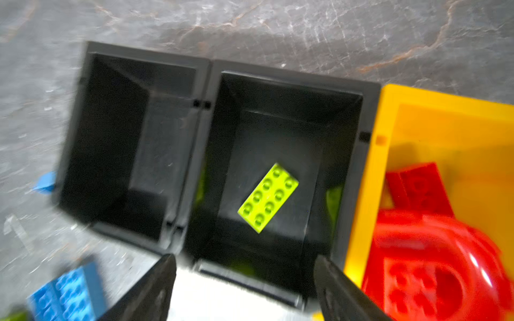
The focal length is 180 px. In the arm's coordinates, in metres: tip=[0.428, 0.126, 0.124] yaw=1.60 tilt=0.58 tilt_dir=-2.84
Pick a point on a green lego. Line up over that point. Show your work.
Green lego: pixel (268, 198)
Spot straight below the gripper: (259, 221)
Offset right in the image ≈ 0.009 m
Offset up in the image ≈ 0.022 m
Image right, in the arm's axes = (cos(yaw), sin(yaw)) = (cos(1.60), sin(1.60)) = (-0.029, 1.000)
Image up, in the arm's axes = (-sin(yaw), cos(yaw)) = (-1.000, -0.029)
Move = offset right * image right + offset up * image up = 0.009 * (-0.029, 1.000) + 0.022 * (-1.000, -0.029) = (-0.022, 0.008) m
Target = tip + move = (0.428, 0.126) + (-0.022, 0.008) = (0.406, 0.134) m
Length of the move = sqrt((-0.022)^2 + 0.008^2) = 0.023 m
Lined up before the move (within 0.02 m)? 0.023 >= 0.02, so no
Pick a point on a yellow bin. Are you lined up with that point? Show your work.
Yellow bin: pixel (445, 125)
Spot straight below the gripper: (259, 221)
Offset right in the image ≈ 0.136 m
Offset up in the image ≈ 0.076 m
Image right, in the arm's axes = (cos(yaw), sin(yaw)) = (cos(1.60), sin(1.60)) = (-0.029, 1.000)
Image up, in the arm's axes = (-sin(yaw), cos(yaw)) = (-1.000, -0.029)
Move = offset right * image right + offset up * image up = 0.136 * (-0.029, 1.000) + 0.076 * (-1.000, -0.029) = (-0.080, 0.134) m
Target = tip + move = (0.428, 0.126) + (-0.080, 0.134) = (0.348, 0.260) m
Length of the move = sqrt((-0.080)^2 + 0.134^2) = 0.156 m
Lined up (within 0.02 m)? 0.156 >= 0.02, so no
